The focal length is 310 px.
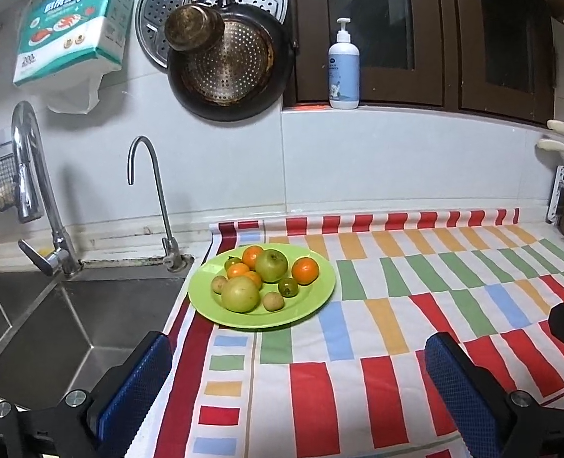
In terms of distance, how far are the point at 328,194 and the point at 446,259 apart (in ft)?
0.873

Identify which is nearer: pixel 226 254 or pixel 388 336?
pixel 388 336

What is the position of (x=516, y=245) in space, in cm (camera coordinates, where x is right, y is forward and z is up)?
(50.1, 51.9, -2.9)

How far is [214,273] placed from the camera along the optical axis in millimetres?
487

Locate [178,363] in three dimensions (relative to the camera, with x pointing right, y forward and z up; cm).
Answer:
(-12.6, 32.7, -15.9)

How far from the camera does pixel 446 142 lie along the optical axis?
568 mm

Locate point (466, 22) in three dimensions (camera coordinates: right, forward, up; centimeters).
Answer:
(42.2, 50.5, 50.0)

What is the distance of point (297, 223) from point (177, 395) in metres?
0.410

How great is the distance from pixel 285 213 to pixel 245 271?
203 millimetres

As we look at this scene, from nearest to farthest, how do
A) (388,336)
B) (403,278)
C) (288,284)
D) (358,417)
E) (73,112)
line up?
(358,417) → (388,336) → (288,284) → (403,278) → (73,112)

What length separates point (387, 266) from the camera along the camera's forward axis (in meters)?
0.497

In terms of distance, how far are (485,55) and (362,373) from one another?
754 millimetres

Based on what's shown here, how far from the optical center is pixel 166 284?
21.40 inches

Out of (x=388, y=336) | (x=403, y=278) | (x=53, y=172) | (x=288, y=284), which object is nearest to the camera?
(x=388, y=336)

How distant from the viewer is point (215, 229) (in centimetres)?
62.1

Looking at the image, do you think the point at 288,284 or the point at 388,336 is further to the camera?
the point at 288,284

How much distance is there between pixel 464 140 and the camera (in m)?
0.565

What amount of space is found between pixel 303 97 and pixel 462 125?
346 mm

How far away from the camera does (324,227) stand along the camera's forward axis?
621 mm

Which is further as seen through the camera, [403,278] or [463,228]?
[463,228]

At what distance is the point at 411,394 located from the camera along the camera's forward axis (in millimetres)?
264

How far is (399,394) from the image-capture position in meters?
0.266

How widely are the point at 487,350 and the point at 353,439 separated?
20.5 cm
